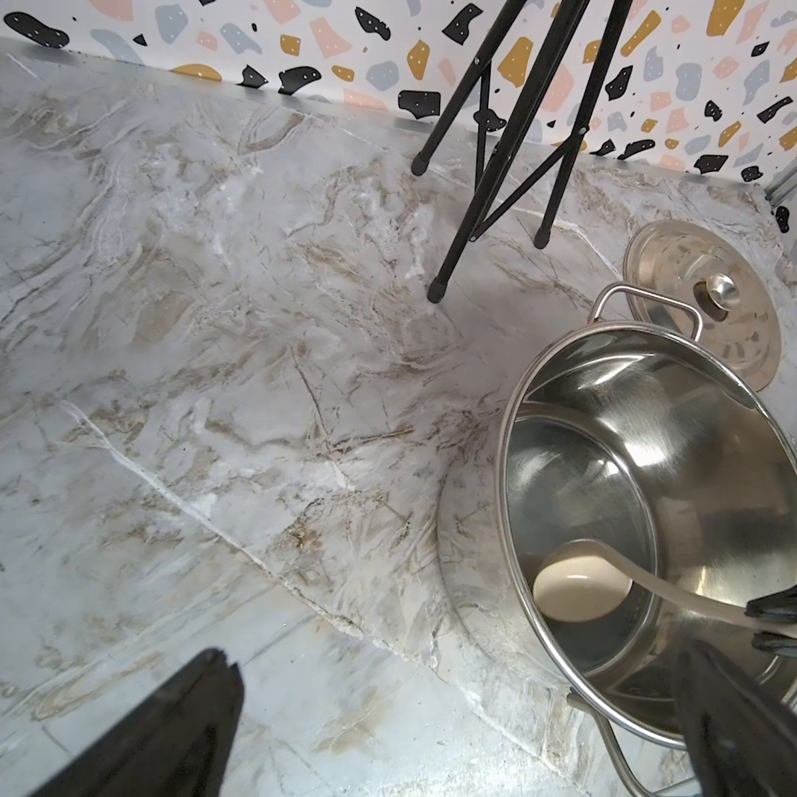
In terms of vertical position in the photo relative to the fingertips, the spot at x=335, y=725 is further down.
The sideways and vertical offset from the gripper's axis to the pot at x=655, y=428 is 20cm right and 12cm down.
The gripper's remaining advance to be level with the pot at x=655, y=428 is 33cm.
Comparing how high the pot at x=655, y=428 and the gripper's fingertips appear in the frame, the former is higher.
